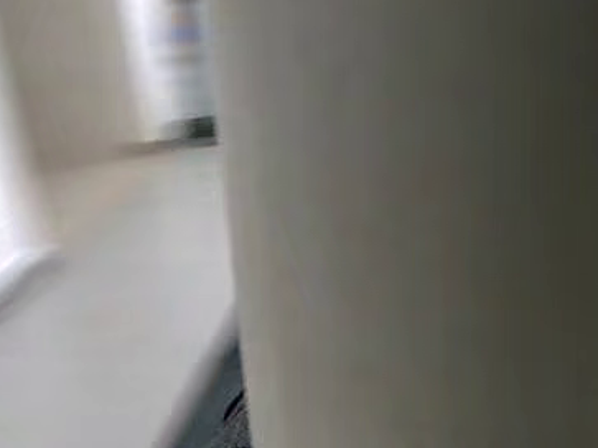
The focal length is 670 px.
**Estimate the distance that separates the spot at pixel <496, 246> and the leg located at <547, 284>. Report lengths in cm.**
about 0.4 centimetres

**distance from camera to the leg located at <547, 284> in cm?**
about 4.0 centimetres

**What's the camera's distance to the spot at pixel <544, 167> in cm?**
about 3.8 centimetres

**Next, the distance between the spot at pixel <534, 48> and the spot at pixel <392, 101>. Report lengths in cm.**
about 0.9 centimetres

**How far away from the viewer does the spot at pixel <491, 188> sit in cm?**
about 3.9 centimetres

**Please tell me the depth of the spot at pixel <534, 48> as seen from the camera. Report lengths in cm.**
about 3.7 centimetres

**What's the z-distance of the spot at pixel <392, 101> from the camera in cm?**
about 4.0 centimetres

